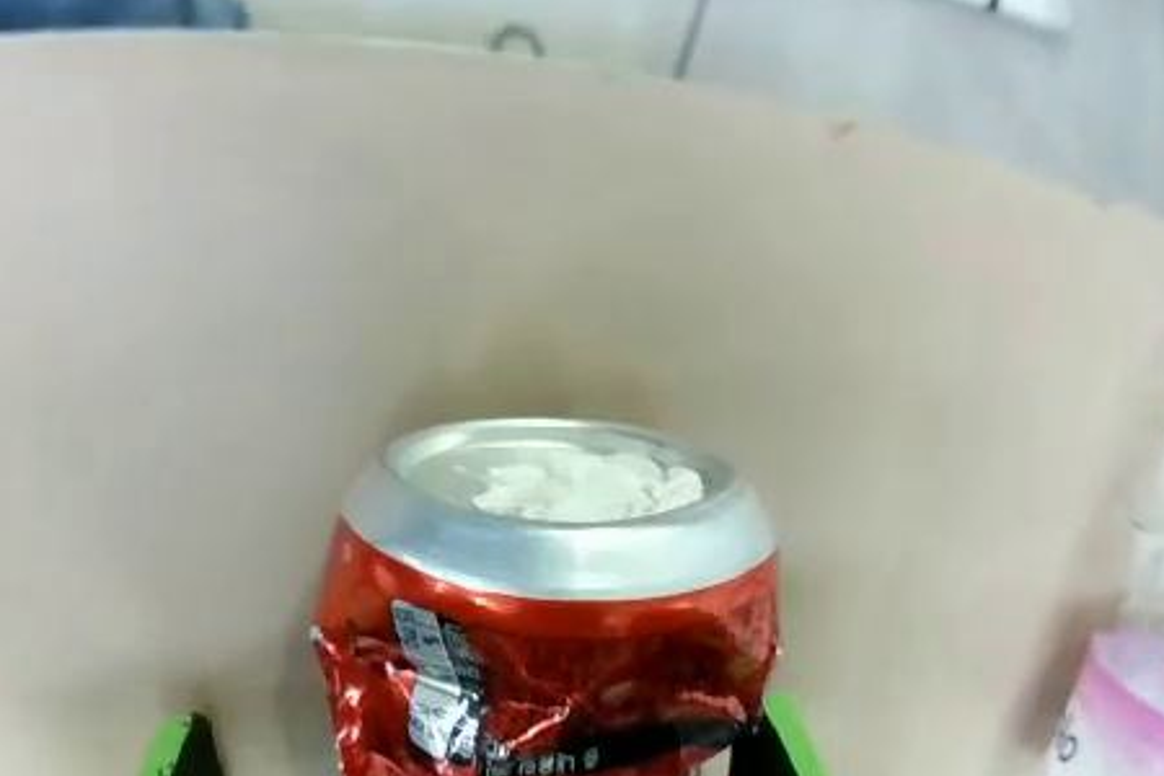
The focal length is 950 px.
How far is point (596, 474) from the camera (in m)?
0.112
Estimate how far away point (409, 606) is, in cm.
10.5
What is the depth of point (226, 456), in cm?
13.3
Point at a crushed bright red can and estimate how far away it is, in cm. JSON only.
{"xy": [544, 624], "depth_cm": 10.0}
